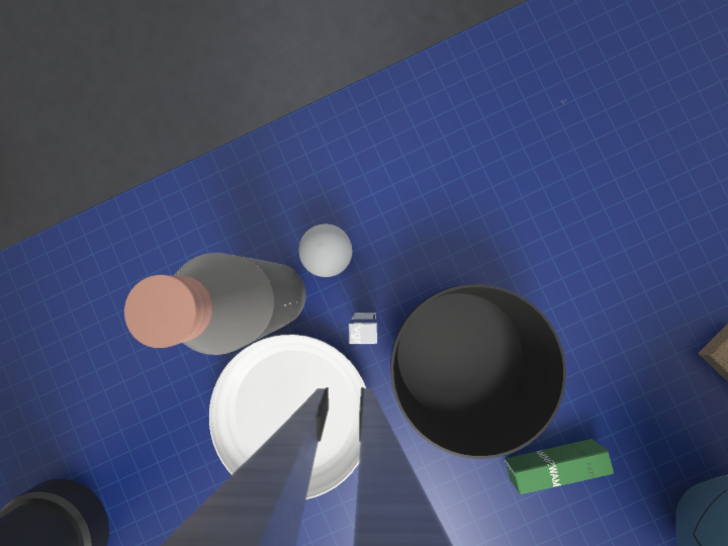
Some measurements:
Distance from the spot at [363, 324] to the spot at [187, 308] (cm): 11
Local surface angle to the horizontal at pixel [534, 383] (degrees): 79
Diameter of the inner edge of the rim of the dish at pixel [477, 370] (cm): 12
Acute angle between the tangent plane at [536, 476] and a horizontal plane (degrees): 0
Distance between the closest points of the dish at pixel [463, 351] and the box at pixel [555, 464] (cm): 4
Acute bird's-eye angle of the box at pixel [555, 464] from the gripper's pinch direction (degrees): 13
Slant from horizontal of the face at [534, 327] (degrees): 83
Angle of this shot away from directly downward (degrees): 2
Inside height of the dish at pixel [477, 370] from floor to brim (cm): 4
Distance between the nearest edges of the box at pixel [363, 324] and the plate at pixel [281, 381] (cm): 2
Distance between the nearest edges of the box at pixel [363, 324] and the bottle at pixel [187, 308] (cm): 4
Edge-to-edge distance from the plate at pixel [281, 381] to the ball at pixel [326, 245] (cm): 5
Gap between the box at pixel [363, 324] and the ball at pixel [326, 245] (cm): 4
